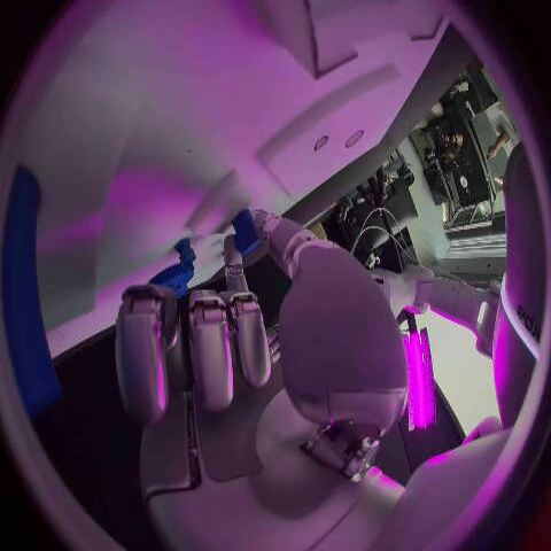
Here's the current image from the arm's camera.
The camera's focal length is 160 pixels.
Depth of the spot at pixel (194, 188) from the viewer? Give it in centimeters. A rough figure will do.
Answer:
The spot at pixel (194, 188) sits about 8 cm away.
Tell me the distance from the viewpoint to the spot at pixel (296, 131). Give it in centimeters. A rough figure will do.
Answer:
About 8 cm.
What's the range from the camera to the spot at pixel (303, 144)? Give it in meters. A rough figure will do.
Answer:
Approximately 0.09 m.
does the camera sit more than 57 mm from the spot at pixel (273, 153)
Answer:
yes
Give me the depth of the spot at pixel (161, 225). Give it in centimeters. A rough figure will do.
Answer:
It's 8 cm away.
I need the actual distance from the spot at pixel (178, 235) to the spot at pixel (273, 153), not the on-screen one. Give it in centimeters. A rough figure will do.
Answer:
I get 9 cm.
